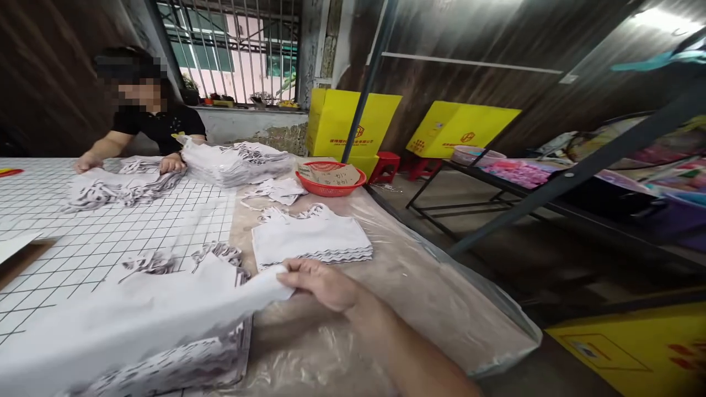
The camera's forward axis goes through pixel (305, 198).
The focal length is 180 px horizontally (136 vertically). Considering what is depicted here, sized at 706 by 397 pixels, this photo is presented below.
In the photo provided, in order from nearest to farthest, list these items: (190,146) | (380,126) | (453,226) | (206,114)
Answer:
(190,146)
(453,226)
(380,126)
(206,114)

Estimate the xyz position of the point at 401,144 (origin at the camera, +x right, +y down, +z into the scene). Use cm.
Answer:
(126.7, -95.1, 231.8)

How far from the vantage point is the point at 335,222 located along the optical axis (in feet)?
1.69

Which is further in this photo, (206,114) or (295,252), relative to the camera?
(206,114)

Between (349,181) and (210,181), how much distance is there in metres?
0.64

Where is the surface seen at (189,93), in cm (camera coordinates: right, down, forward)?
(-111.0, -134.4, 167.9)

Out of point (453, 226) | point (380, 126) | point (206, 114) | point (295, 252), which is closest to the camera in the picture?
point (295, 252)

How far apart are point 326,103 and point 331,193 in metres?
1.10

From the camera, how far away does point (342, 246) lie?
46.3 cm

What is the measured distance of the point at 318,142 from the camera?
5.194 feet

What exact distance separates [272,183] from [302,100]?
5.775 feet

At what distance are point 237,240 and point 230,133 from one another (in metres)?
1.81

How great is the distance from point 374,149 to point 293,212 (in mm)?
1521

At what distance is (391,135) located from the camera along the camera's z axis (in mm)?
2245

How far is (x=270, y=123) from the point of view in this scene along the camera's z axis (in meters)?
1.86

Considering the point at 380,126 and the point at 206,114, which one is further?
the point at 206,114

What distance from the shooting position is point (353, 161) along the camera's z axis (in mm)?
1735

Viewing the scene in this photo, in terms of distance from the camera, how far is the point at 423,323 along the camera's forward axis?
0.36 metres

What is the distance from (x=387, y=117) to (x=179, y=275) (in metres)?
1.94

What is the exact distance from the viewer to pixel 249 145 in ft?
3.04

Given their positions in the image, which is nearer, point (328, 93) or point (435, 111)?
point (328, 93)

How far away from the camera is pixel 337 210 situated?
2.241ft

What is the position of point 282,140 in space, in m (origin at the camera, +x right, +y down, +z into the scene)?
(-0.257, -0.868, 1.951)
